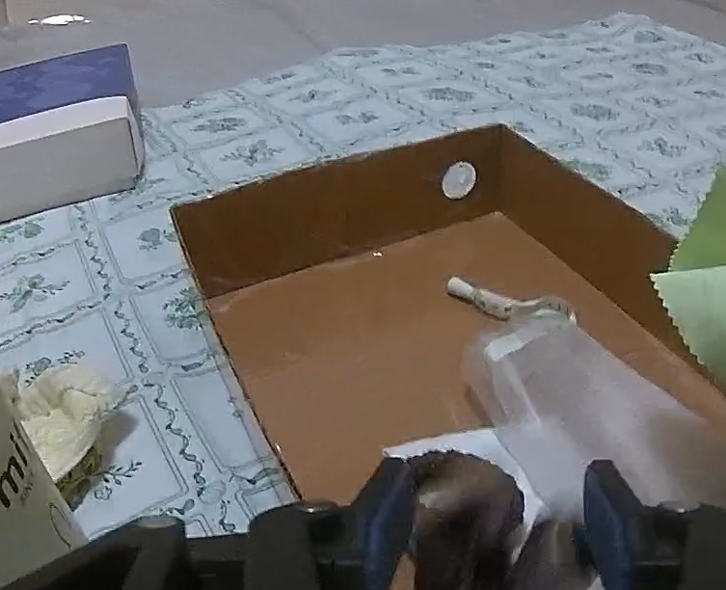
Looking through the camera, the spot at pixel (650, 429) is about 10.7 inches away.
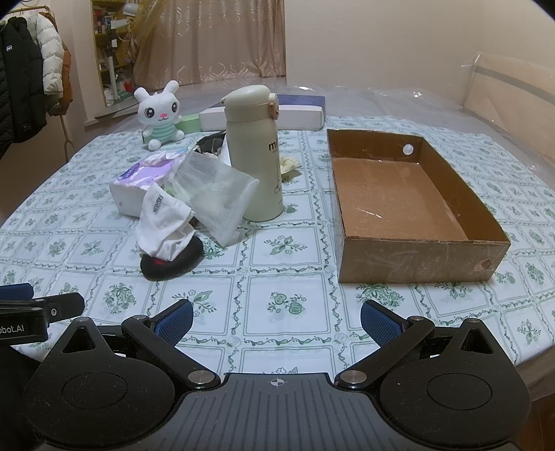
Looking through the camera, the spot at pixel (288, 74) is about 50.6 inches away.
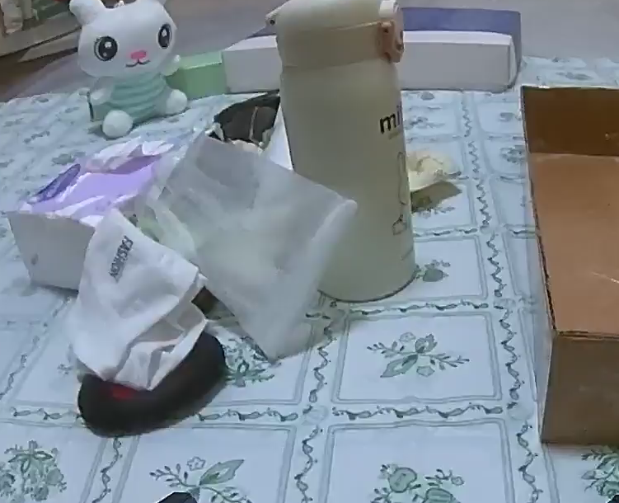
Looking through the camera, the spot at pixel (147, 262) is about 13.3 inches away.
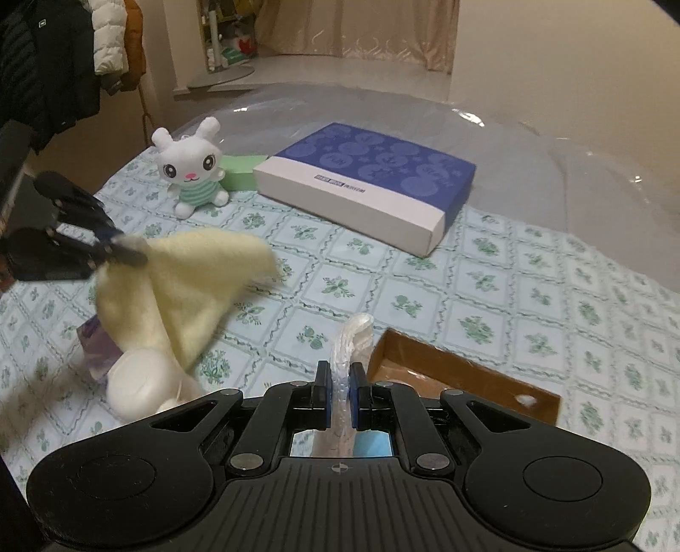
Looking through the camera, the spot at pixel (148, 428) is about 2.5 inches away.
